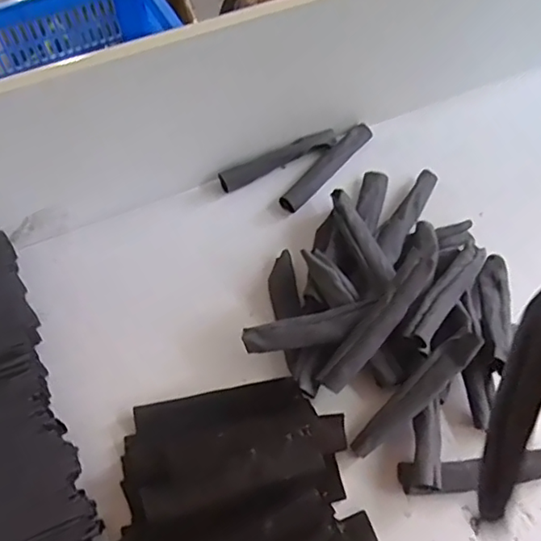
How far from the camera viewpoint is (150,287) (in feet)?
2.453

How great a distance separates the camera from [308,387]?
64.8 centimetres

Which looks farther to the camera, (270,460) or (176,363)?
(176,363)

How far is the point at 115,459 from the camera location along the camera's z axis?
634 mm

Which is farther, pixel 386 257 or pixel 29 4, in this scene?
pixel 29 4

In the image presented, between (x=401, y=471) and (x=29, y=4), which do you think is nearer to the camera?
(x=401, y=471)

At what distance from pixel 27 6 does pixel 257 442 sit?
35.02 inches

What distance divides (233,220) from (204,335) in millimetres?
174

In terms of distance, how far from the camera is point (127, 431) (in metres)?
0.645

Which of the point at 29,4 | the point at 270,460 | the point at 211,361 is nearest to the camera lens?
the point at 270,460

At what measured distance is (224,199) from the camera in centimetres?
81.1

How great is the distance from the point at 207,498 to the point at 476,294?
0.404 m

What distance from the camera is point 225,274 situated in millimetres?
759

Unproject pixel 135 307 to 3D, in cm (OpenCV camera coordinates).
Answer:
(-17.6, 4.8, 73.5)

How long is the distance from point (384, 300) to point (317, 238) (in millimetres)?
158

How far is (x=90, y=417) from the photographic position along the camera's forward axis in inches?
25.94

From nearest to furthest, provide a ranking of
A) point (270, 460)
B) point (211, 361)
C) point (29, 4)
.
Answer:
point (270, 460), point (211, 361), point (29, 4)

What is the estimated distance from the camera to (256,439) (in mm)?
606

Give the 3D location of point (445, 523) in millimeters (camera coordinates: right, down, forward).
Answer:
(187, 270, 603)

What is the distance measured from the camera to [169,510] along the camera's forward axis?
0.576 metres

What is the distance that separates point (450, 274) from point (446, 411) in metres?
0.163

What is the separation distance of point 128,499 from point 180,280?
27.8 cm

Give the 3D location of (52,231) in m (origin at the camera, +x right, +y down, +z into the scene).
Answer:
(-0.290, -0.052, 0.750)
